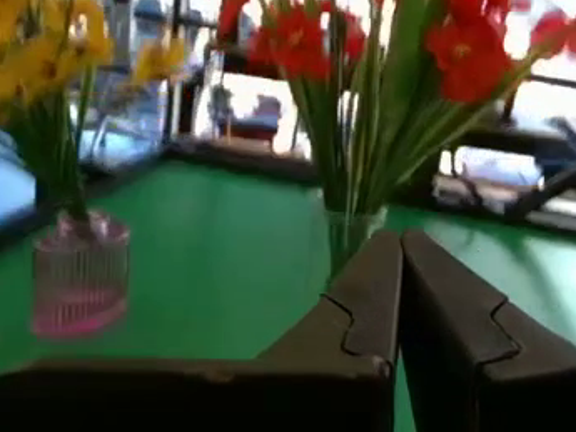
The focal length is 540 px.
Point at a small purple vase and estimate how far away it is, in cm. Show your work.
Location: (82, 252)
Edge pixels: (79, 335), (82, 222)
Size in pixels = √((82 − 79)² + (335 − 222)²) = 113 px
True size ≈ 8.1 cm
Depth = focal length × true size / size in pixels = 540 × 8.1 / 113 = 38.7 cm
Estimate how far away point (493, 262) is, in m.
0.621
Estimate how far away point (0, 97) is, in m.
0.239
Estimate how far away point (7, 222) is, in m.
0.500
